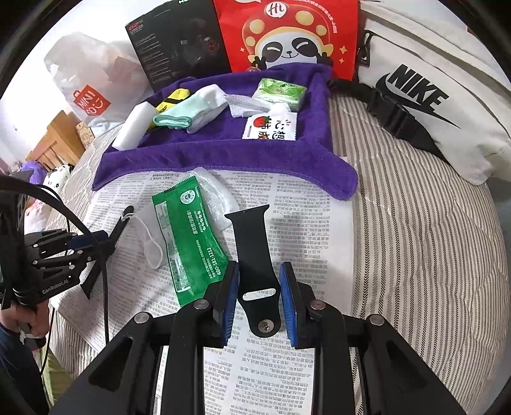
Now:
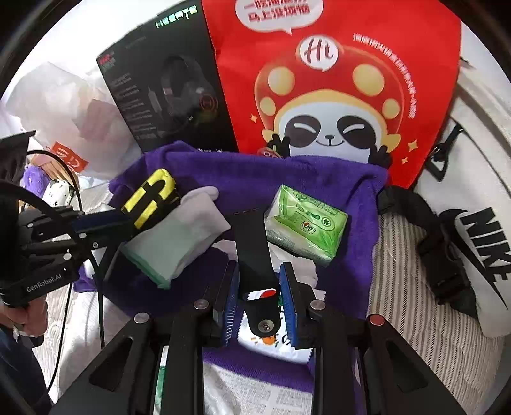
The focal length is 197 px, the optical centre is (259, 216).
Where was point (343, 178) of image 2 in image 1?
[301, 73]
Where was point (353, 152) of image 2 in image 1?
[306, 59]
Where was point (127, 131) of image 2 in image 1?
[144, 79]
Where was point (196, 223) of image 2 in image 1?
[209, 96]
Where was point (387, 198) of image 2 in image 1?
[335, 85]
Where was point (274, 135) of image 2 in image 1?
[255, 57]
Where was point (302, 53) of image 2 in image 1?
[267, 10]
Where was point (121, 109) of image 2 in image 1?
[142, 61]
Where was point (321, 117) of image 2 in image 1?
[282, 41]
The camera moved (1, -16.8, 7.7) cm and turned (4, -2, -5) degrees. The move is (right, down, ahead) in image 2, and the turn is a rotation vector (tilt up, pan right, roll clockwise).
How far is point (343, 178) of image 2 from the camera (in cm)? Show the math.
Same point in image 1: (301, 73)
Lens distortion: too large to triangulate
Depth by eye ≈ 18.3 cm
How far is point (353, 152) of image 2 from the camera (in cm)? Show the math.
Same point in image 1: (306, 59)
Lens distortion: too large to triangulate
Depth by eye ≈ 17.8 cm
